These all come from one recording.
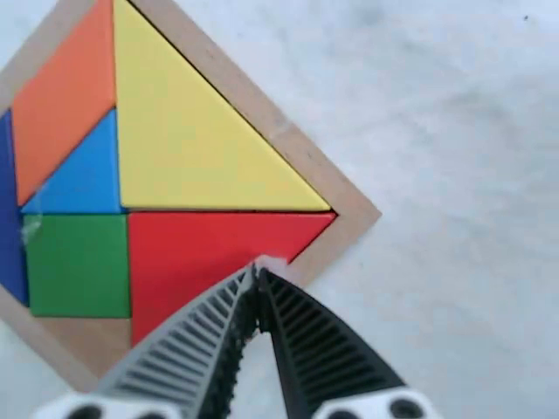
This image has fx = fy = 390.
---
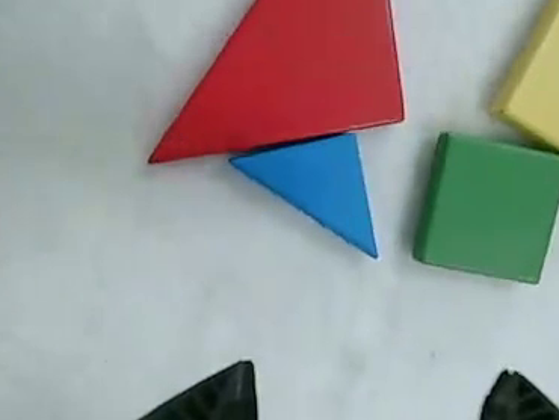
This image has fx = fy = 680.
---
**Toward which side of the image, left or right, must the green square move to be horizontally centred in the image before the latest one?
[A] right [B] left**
[A]

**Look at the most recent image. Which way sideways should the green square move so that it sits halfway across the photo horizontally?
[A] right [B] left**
[B]

